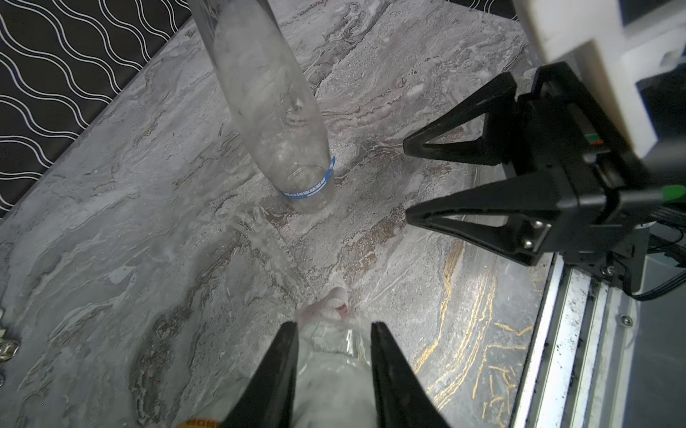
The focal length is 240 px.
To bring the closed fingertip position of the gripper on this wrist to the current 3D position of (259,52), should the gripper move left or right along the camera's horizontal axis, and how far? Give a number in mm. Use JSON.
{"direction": "left", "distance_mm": 45}

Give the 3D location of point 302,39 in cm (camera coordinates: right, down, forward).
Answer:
(-6.6, -28.2, 44.4)

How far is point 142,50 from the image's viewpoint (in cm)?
47.0

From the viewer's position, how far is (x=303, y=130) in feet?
0.632

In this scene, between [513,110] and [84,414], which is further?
[84,414]

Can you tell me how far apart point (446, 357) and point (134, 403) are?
36.2cm

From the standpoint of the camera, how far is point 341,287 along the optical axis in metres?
0.301

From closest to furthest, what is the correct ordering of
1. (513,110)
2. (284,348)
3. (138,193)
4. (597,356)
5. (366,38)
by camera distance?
1. (284,348)
2. (513,110)
3. (597,356)
4. (138,193)
5. (366,38)

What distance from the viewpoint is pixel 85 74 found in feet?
1.351

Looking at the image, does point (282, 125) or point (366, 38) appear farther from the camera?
point (366, 38)

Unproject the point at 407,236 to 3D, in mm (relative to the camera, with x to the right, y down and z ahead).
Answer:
(92, 42, 314)

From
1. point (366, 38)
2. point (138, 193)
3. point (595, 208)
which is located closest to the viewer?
point (595, 208)

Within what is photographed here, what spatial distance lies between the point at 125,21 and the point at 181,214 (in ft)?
1.205

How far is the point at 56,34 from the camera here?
36.7 centimetres

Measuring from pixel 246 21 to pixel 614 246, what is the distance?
221 mm

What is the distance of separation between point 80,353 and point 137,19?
0.518 metres

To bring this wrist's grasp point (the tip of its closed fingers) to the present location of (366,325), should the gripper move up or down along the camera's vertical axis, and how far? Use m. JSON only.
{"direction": "down", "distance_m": 0.087}

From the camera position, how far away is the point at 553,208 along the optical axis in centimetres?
11.0

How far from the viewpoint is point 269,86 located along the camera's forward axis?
152mm

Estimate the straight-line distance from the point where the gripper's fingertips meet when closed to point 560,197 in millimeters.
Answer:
114

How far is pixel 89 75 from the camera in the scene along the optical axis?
418 mm

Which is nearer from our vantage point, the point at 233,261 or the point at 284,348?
the point at 284,348

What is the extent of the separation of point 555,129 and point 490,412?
0.275 metres

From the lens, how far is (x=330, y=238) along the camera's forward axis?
32.2cm

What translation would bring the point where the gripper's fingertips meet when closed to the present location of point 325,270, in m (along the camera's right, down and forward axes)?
(-0.017, 0.032, 0.214)

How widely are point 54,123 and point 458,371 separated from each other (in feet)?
2.275

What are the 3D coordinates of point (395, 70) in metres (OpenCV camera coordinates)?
(0.097, -0.208, 0.404)
